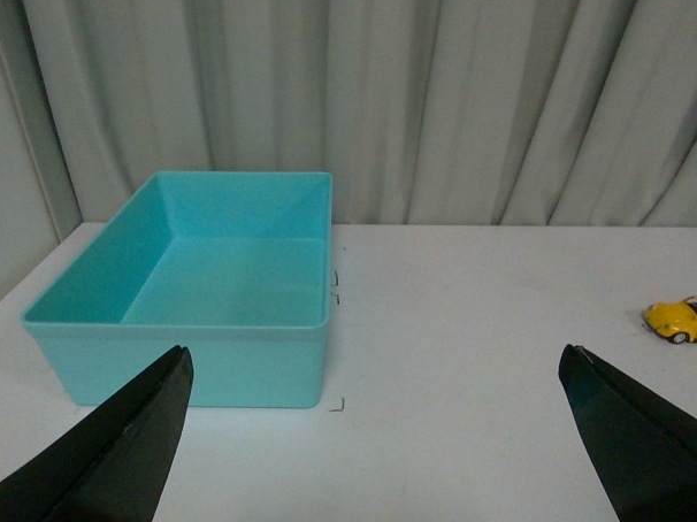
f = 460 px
To bring the tool in line with the teal bin at (237, 367), nudge it left.
Along the gripper's pointing direction, the teal bin at (237, 367) lies ahead of the fingertips by 194 millimeters.
The vertical component of the teal bin at (237, 367)'s offset from the gripper axis, in the wrist image, is 193 millimeters down.
